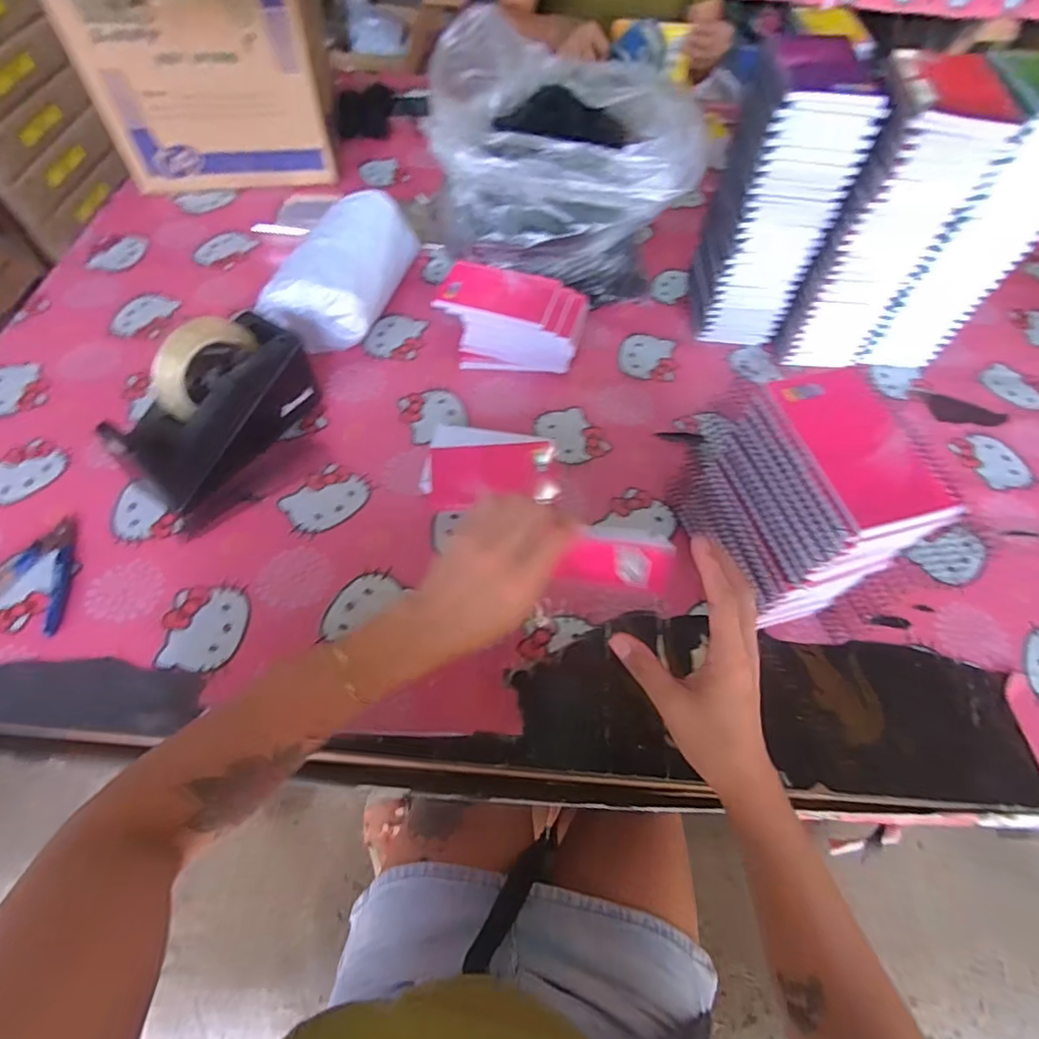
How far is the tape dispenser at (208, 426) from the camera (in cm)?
54.2
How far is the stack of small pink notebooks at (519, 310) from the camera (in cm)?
66.0
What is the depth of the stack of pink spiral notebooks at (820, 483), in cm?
46.8
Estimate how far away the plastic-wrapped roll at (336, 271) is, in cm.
66.7
